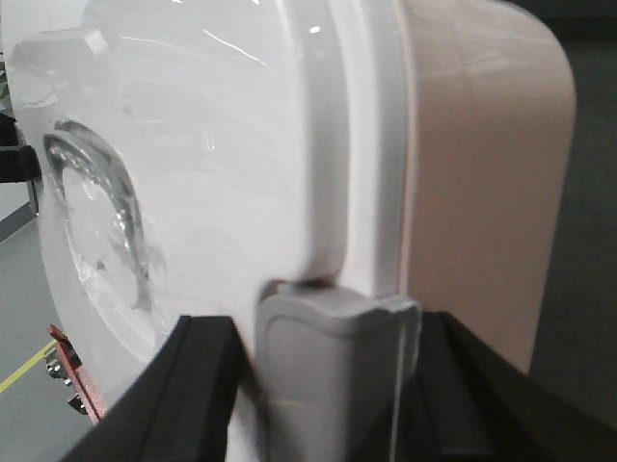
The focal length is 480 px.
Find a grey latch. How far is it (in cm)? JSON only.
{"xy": [337, 348], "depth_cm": 8.7}
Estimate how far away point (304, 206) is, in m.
0.093
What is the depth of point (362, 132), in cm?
8.9
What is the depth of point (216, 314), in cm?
12.2
